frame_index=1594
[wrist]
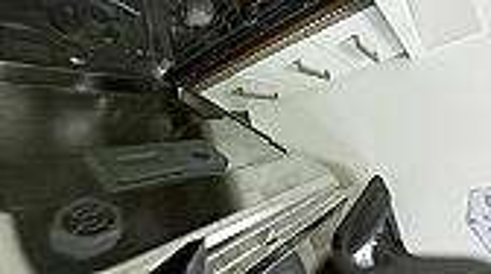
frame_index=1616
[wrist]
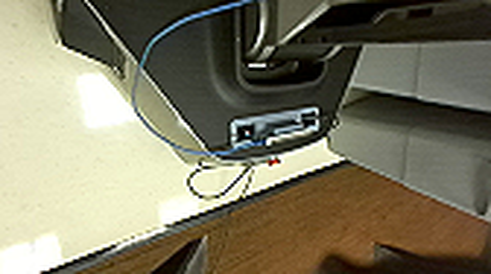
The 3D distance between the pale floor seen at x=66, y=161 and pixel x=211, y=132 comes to 0.465 meters.
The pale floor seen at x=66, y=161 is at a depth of 0.675 meters.
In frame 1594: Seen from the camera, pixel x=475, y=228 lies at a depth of 0.992 meters.
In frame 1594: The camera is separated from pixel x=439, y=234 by 0.986 meters.
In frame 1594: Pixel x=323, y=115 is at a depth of 1.185 meters.
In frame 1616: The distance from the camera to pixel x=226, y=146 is 0.470 meters.
